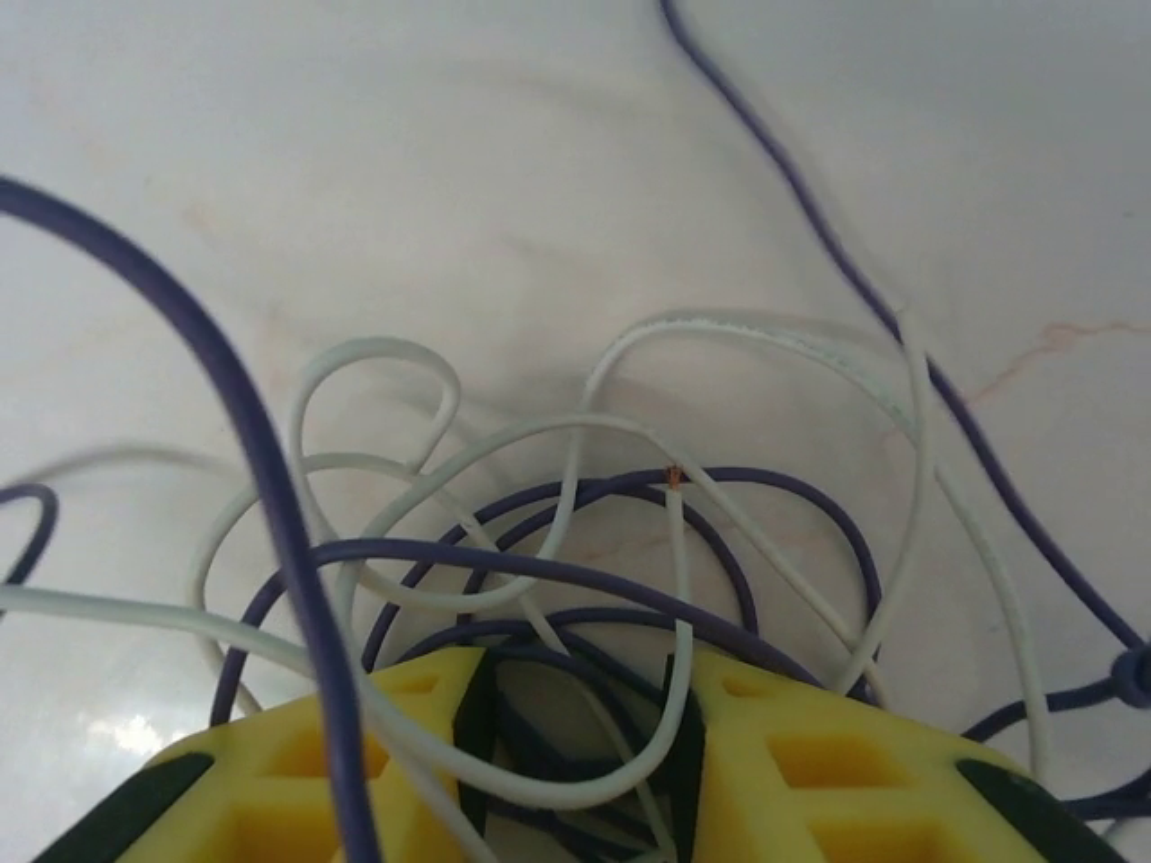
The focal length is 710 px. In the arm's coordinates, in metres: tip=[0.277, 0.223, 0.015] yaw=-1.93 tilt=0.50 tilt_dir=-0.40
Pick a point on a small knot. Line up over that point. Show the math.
Small knot: pixel (1133, 666)
Going straight down, the gripper lands at: (582, 684)
Gap right in the picture ~ 0.074 m
Gap up in the picture ~ 0.003 m
Picture right, in the arm's axes = (cos(yaw), sin(yaw)) = (cos(-1.93), sin(-1.93)) = (-0.352, -0.936)
Picture up, in the arm's axes = (-sin(yaw), cos(yaw)) = (0.936, -0.352)
Move = gap right * picture right + gap up * picture up = 0.074 * (-0.352, -0.936) + 0.003 * (0.936, -0.352) = (-0.023, -0.070) m
Goal = tip + move = (0.277, 0.223) + (-0.023, -0.070) = (0.254, 0.153) m
Distance to move = sqrt((-0.023)**2 + (-0.070)**2) = 0.074 m
Lined up to begin with (within 0.02 m)? 0.074 >= 0.02, so no
